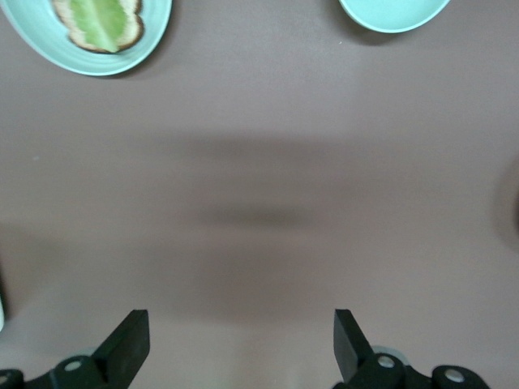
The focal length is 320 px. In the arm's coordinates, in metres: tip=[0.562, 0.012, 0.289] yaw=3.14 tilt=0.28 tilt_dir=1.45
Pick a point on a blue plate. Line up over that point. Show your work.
Blue plate: at (33, 18)
Where the gripper would land: (261, 166)
Gap right in the image: about -0.269 m
Gap up in the image: about 0.190 m
Image right, in the arm's axes = (cos(yaw), sin(yaw)) = (cos(3.14), sin(3.14)) = (-1.000, 0.002)
Image up, in the arm's axes = (-sin(yaw), cos(yaw)) = (-0.002, -1.000)
Move = gap right * image right + gap up * image up = -0.269 * (-1.000, 0.002) + 0.190 * (-0.002, -1.000) = (0.269, -0.191) m
Target = tip + move = (0.562, 0.012) + (0.269, -0.191) = (0.831, -0.179) m
Distance to move = sqrt(0.269^2 + (-0.191)^2) = 0.330 m
Already lined up (within 0.02 m)? 0.330 >= 0.02, so no
